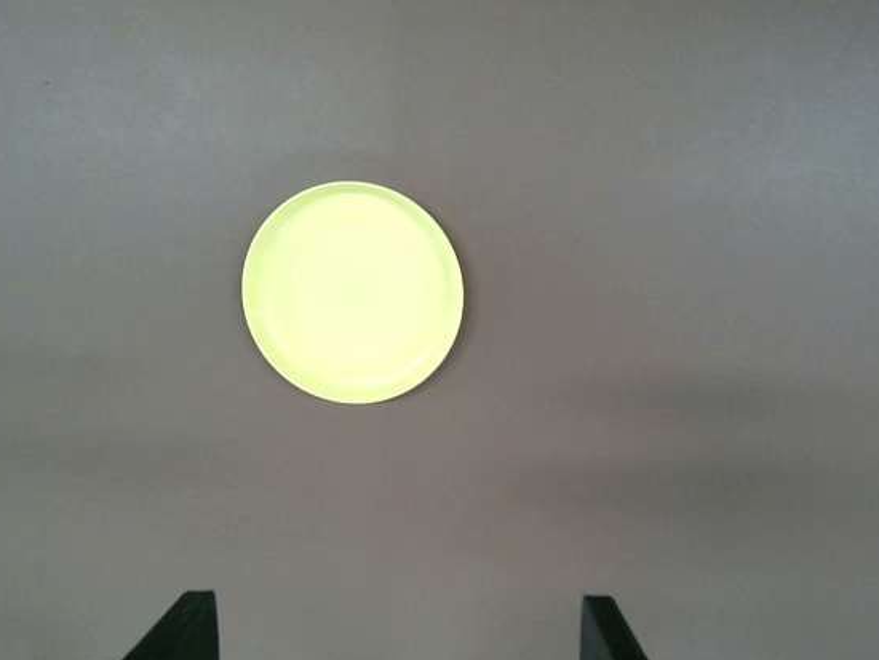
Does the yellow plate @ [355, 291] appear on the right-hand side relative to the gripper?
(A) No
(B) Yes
A
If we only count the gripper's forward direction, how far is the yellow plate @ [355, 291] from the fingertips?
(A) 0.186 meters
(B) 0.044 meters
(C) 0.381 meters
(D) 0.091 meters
C
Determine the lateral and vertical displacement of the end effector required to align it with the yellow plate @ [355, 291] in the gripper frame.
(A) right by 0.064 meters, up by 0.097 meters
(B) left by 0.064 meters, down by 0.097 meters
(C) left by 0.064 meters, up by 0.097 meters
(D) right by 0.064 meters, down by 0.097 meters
C
